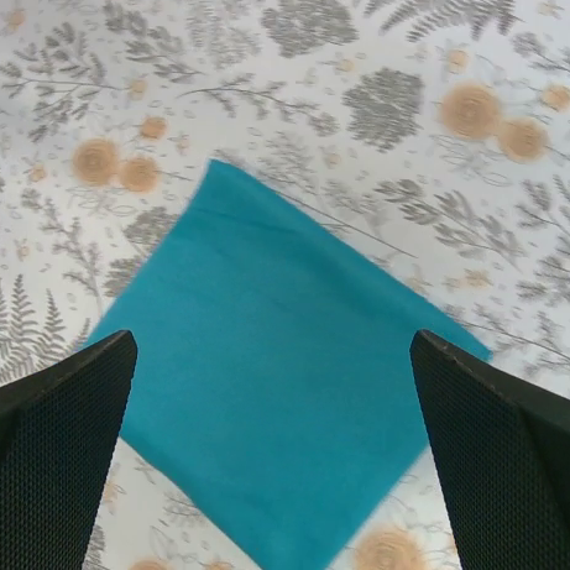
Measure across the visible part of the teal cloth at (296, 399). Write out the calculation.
Real size ≈ 23.0 cm
Edges: (133, 282), (400, 474)
Apparent size = √((400 - 133)² + (474 - 282)²) = 329 px
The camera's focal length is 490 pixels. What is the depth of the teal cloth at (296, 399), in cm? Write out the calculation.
Distance = focal length · real size / apparent size = 490 · 23.0 / 329 = 34.3 cm
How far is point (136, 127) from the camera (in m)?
0.387
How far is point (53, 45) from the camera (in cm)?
40.9
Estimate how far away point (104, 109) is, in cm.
39.4
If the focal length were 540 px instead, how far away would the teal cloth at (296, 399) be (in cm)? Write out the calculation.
Distance = focal length · real size / apparent size = 540 · 23.0 / 329 = 37.8 cm
